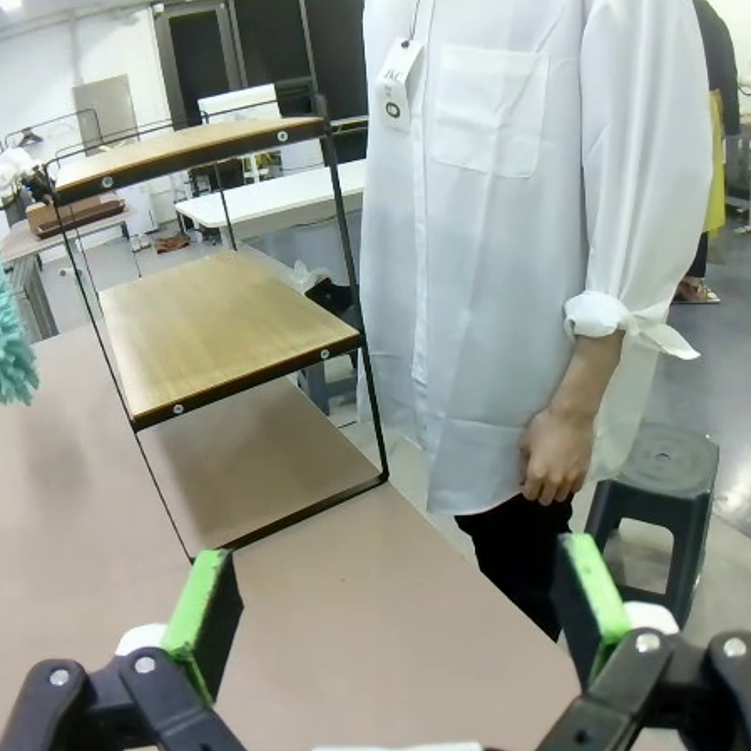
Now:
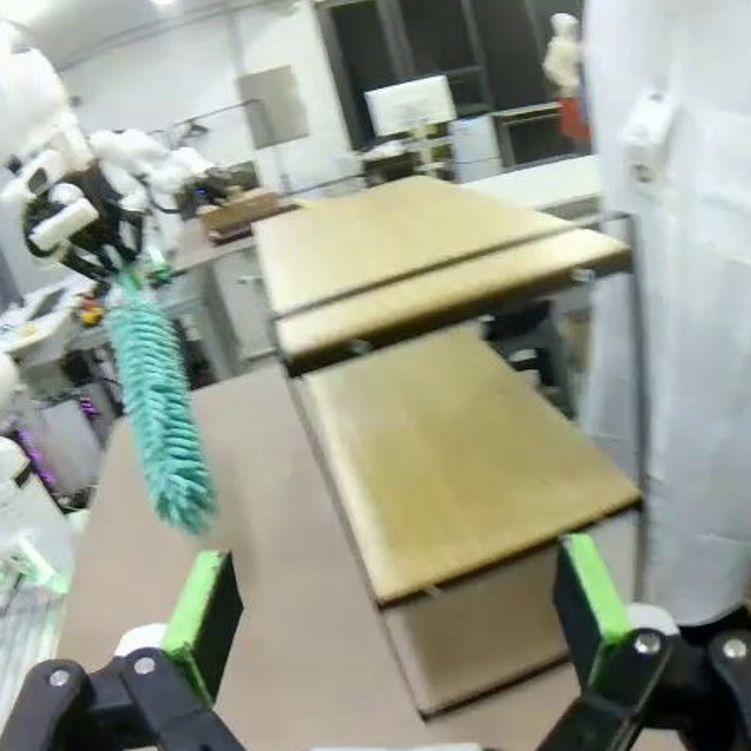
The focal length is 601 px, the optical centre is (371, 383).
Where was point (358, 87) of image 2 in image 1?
[191, 96]
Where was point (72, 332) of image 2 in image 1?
out of view
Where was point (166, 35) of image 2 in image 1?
[11, 41]
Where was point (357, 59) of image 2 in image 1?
[191, 69]
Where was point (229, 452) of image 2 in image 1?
[40, 393]
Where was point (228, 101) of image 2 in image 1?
[63, 110]
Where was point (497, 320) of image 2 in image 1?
hidden
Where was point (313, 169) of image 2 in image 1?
hidden
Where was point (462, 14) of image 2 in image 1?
[298, 27]
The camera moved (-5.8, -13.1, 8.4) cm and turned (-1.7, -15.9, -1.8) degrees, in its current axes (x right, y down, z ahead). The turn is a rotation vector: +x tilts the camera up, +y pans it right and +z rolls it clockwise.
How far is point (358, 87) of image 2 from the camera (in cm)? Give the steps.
Match in image 1: (191, 96)
Lens distortion: too large to triangulate
Depth by eye ≈ 611.6 cm
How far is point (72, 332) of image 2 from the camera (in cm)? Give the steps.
Match in image 1: out of view, so can't triangulate
Depth by eye ≈ 238.9 cm
